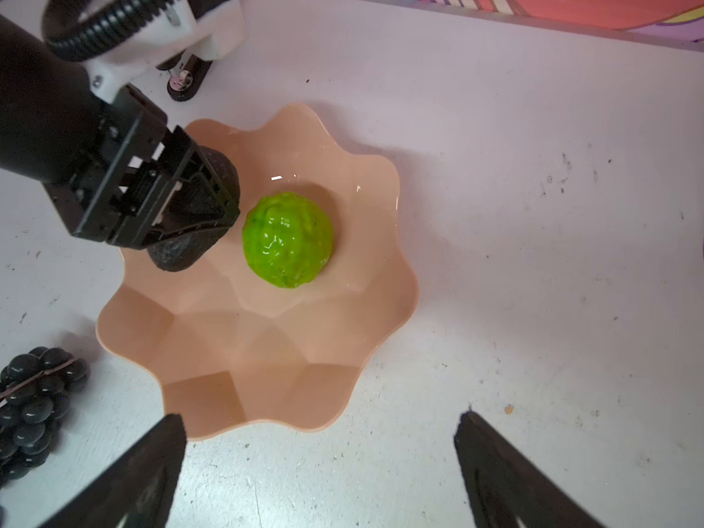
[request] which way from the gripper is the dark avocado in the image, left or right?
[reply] Left.
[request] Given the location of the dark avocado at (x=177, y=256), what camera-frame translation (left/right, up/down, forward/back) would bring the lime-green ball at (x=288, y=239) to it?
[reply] 8.4 centimeters to the left, 1.1 centimeters down, 0.4 centimeters forward.
